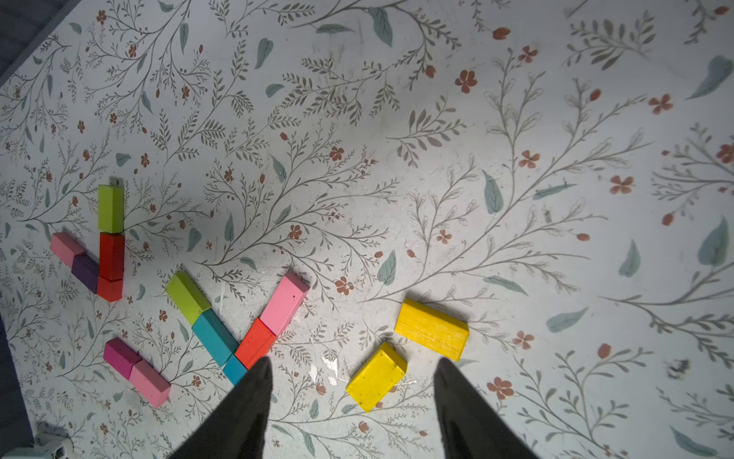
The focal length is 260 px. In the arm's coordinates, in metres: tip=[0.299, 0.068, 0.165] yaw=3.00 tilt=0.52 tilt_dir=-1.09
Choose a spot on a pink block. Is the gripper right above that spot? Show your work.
Pink block: at (291, 290)
Spot straight below the gripper: (410, 273)
Offset right in the picture ≈ -0.121 m
Offset up in the picture ≈ -0.023 m
Picture right, in the arm's axes = (cos(yaw), sin(yaw)) = (cos(3.00), sin(3.00)) = (-0.990, 0.141)
Picture up, in the arm's axes = (-sin(yaw), cos(yaw)) = (-0.141, -0.990)
Move = offset right · picture right + offset up · picture up = -0.121 · (-0.990, 0.141) + (-0.023) · (-0.141, -0.990) = (0.123, 0.006) m
Goal = tip + move = (0.299, 0.068) + (0.123, 0.006) = (0.422, 0.074) m
Distance to move = √(0.123² + 0.006²) = 0.123 m
Lined up (within 0.02 m)? 0.123 ≥ 0.02, so no
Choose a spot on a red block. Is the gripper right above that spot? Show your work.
Red block: at (111, 241)
Spot straight below the gripper: (410, 273)
Offset right in the picture ≈ -0.411 m
Offset up in the picture ≈ 0.014 m
Picture right, in the arm's axes = (cos(yaw), sin(yaw)) = (cos(3.00), sin(3.00)) = (-0.990, 0.141)
Picture up, in the arm's axes = (-sin(yaw), cos(yaw)) = (-0.141, -0.990)
Move = offset right · picture right + offset up · picture up = -0.411 · (-0.990, 0.141) + 0.014 · (-0.141, -0.990) = (0.405, -0.072) m
Goal = tip + move = (0.299, 0.068) + (0.405, -0.072) = (0.704, -0.004) m
Distance to move = √(0.405² + (-0.072)²) = 0.411 m
Lined up (within 0.02 m)? 0.411 ≥ 0.02, so no
